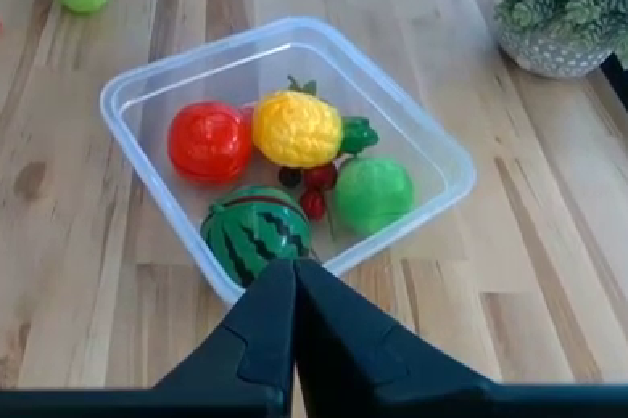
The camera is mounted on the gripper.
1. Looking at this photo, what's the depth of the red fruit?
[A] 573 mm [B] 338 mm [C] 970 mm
B
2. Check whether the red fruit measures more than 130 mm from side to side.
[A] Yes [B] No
B
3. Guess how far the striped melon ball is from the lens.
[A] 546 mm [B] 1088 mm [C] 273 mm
C
